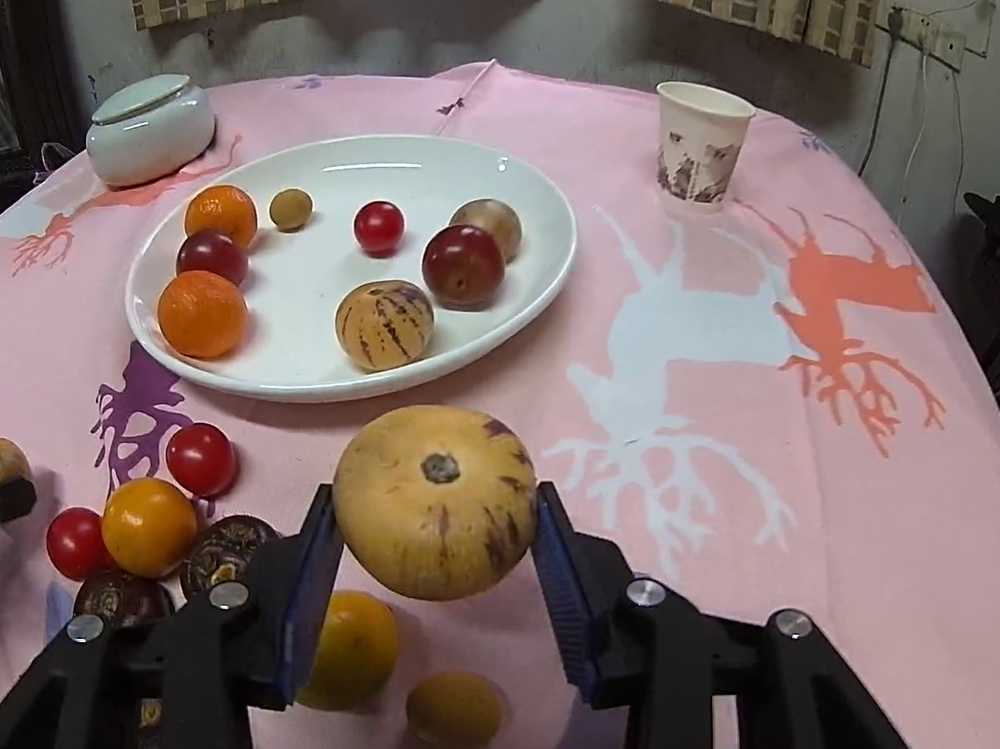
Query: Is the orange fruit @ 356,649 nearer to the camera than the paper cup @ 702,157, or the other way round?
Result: Going with the orange fruit.
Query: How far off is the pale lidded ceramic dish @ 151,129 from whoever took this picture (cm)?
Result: 38.2 centimetres, roughly.
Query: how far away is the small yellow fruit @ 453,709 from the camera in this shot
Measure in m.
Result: Its depth is about 0.122 metres.
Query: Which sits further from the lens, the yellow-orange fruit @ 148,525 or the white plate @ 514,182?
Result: The white plate is the more distant one.
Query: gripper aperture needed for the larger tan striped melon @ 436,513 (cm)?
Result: Looks like 4.1 centimetres.
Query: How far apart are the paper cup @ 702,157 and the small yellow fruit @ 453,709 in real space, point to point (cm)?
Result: I get 33.9 centimetres.
